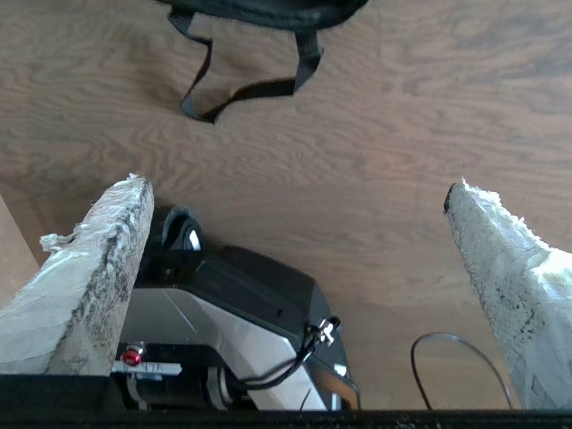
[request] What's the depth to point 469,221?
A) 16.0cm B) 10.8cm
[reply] B
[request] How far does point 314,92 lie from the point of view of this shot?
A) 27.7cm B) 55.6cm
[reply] B
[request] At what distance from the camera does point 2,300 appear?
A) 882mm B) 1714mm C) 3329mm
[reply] A
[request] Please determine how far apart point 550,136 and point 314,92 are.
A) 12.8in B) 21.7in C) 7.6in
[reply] A
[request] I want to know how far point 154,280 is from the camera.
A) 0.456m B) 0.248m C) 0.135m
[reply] A
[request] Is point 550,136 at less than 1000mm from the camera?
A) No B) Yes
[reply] B
